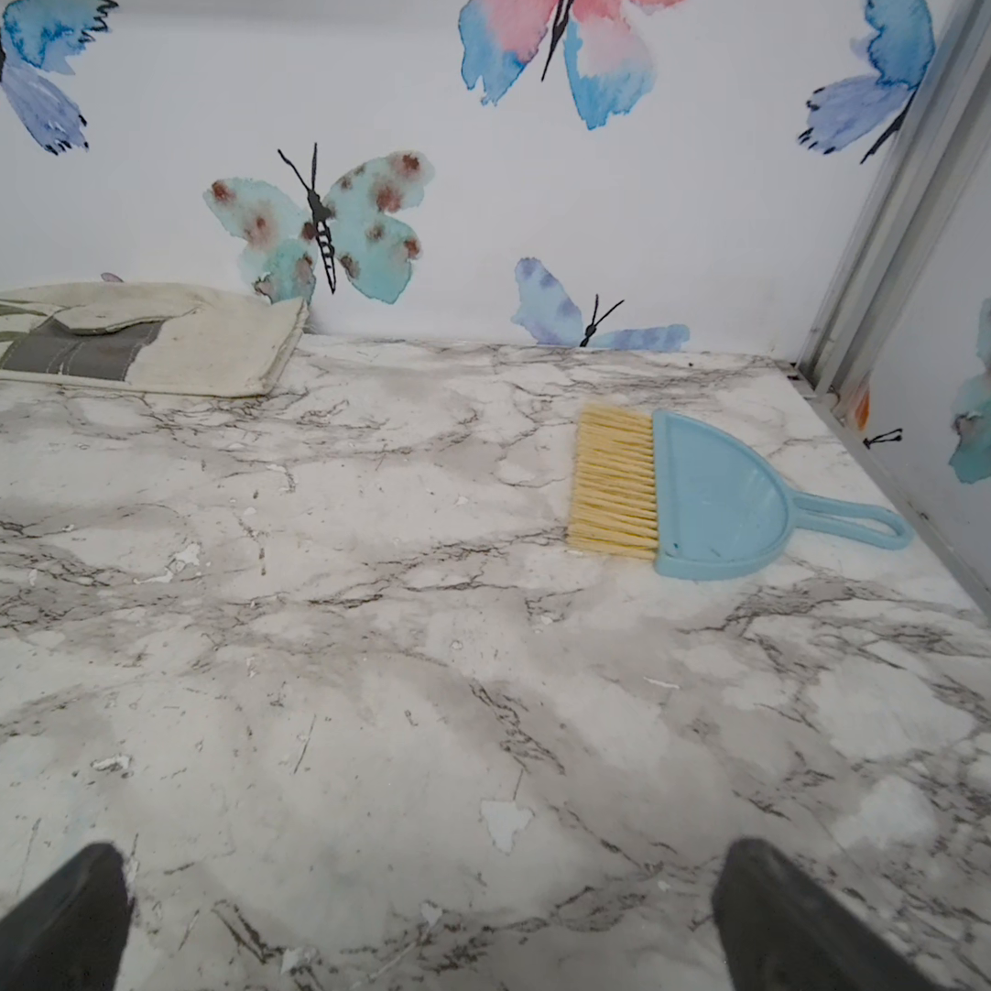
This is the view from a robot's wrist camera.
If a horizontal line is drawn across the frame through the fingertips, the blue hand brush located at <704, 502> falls above it.
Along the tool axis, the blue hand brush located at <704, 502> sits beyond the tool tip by 219 millimeters.
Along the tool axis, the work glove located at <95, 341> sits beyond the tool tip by 345 millimeters.
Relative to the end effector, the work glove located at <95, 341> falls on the left.
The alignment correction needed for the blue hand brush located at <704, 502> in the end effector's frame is 145 millimeters right and 37 millimeters down.
